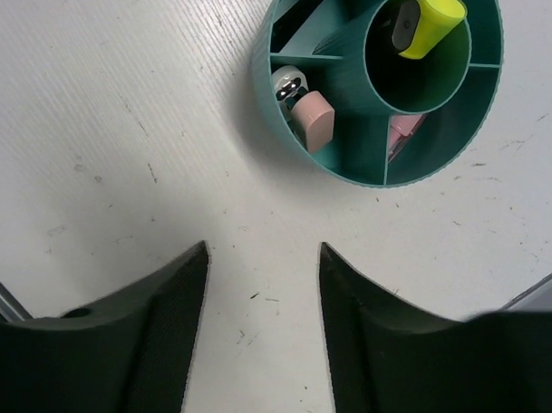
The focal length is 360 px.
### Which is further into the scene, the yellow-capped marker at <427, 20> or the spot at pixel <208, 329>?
the spot at pixel <208, 329>

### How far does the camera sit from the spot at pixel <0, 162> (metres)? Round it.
approx. 0.25 m

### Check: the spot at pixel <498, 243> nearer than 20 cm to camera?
no

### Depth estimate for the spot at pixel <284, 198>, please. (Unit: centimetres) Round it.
approx. 30 cm

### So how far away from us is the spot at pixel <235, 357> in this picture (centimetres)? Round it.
approx. 33 cm

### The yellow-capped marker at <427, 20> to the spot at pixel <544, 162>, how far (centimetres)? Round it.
approx. 27 cm

